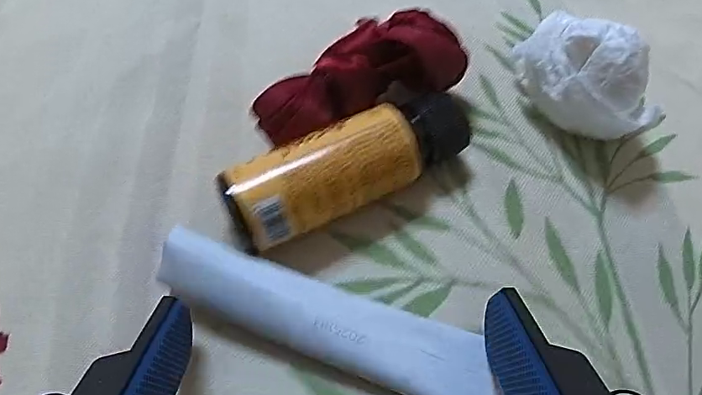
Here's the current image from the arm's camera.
<question>Which side of the yellow bottle at pixel (x=290, y=191), right or left from the camera's view, is farther from the black cap at pixel (x=439, y=123) for a hand to reach in? Return JSON.</question>
<answer>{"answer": "left"}</answer>
<question>In a horizontally flipped copy of this photo, which side would the yellow bottle at pixel (x=290, y=191) be on compared with the black cap at pixel (x=439, y=123), right or left? Return JSON.</question>
<answer>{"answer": "right"}</answer>
<question>Cropping in from just one edge, from which edge, bottom or top, would the yellow bottle at pixel (x=290, y=191) survive longer than the black cap at pixel (x=439, y=123)? Return JSON.</question>
<answer>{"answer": "top"}</answer>
